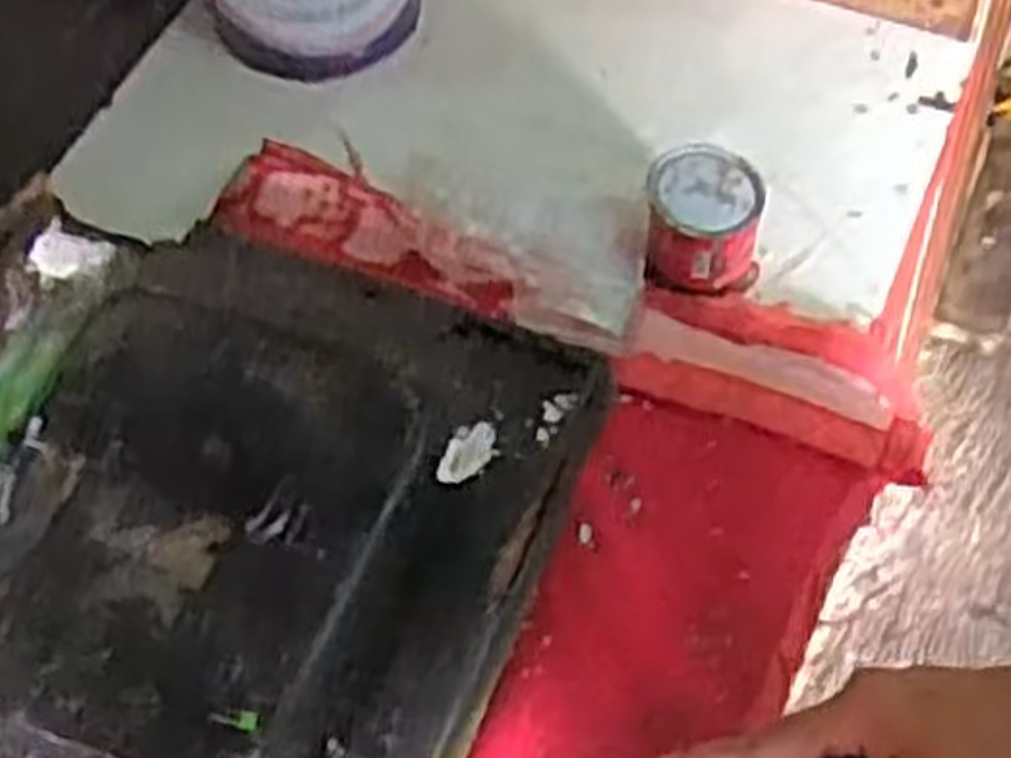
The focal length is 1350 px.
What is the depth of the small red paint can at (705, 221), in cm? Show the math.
Edges: (705, 144), (705, 297)
Actual size ≈ 9.7 cm
Size in pixels = 297 - 144 = 153 px
Depth = focal length × actual size / size in pixels = 1350 × 9.7 / 153 = 85.6 cm
